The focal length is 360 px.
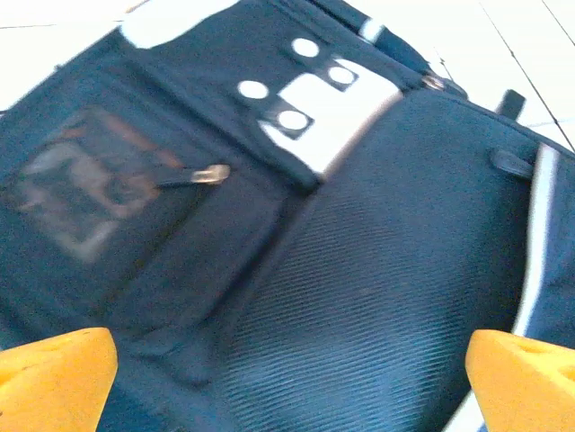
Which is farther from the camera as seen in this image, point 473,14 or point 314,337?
point 473,14

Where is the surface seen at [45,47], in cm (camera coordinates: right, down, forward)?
(-22.7, -16.1, 33.2)

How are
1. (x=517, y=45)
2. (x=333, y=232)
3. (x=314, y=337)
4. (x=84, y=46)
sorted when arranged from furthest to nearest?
1. (x=517, y=45)
2. (x=84, y=46)
3. (x=333, y=232)
4. (x=314, y=337)

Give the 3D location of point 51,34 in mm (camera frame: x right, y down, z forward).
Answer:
(-226, -177, 339)

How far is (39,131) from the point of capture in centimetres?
21.9

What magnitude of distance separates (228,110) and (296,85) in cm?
5.3

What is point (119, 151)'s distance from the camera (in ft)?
0.726

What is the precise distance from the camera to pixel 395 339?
0.582 ft

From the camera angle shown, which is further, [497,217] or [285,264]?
[497,217]

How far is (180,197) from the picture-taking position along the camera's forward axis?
20.7cm

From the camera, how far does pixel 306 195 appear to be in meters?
0.212

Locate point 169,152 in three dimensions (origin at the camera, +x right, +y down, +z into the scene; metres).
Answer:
(-0.073, -0.041, 0.222)

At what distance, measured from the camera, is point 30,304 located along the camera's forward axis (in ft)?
0.594

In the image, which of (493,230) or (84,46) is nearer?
(493,230)

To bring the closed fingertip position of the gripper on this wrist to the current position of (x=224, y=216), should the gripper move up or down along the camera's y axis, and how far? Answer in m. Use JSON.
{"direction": "up", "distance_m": 0.035}

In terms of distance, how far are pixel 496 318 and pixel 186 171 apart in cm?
19.6

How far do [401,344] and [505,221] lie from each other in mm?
110

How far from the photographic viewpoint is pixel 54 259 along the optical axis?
189mm

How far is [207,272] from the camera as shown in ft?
0.602

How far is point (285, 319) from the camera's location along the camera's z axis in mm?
175

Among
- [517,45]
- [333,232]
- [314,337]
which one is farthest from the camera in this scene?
[517,45]

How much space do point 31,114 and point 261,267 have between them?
0.178 metres

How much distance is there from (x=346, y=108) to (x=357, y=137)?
26 millimetres

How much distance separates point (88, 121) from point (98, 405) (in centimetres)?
19.4

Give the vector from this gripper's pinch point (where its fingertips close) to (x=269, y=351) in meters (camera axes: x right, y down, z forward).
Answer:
(-0.009, 0.028, 0.073)

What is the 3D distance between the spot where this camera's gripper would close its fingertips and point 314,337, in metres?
0.083

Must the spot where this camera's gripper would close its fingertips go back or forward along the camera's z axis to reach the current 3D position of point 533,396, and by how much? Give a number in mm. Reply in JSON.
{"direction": "back", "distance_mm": 22}
